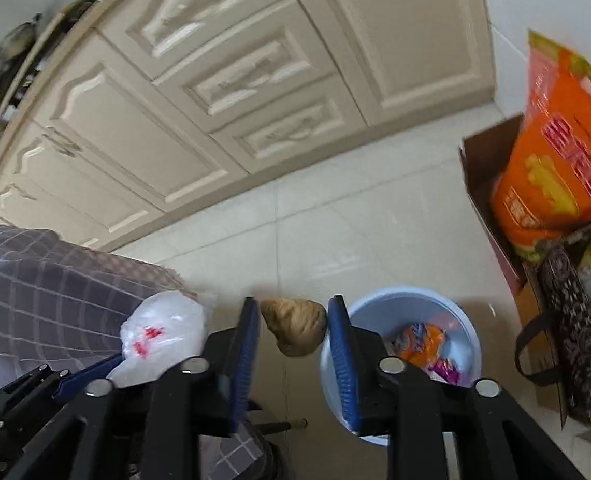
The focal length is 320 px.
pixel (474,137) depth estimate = 584 millimeters
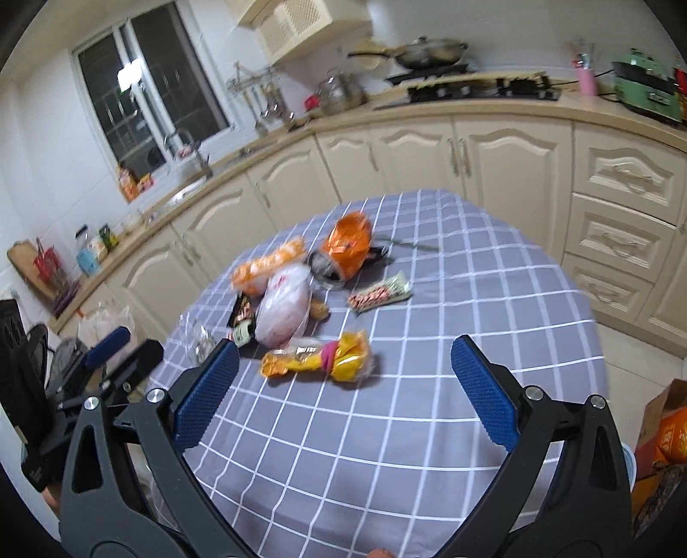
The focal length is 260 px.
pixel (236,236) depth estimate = 1213 millimeters
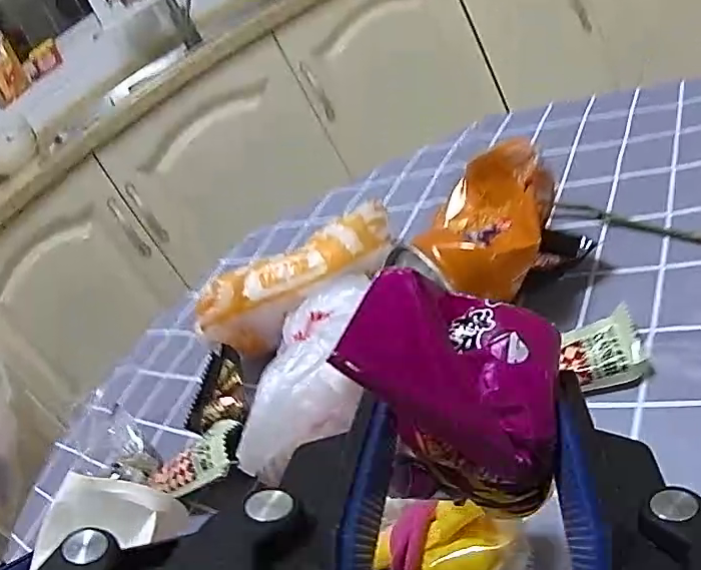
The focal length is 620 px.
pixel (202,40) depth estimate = 1519 millimeters
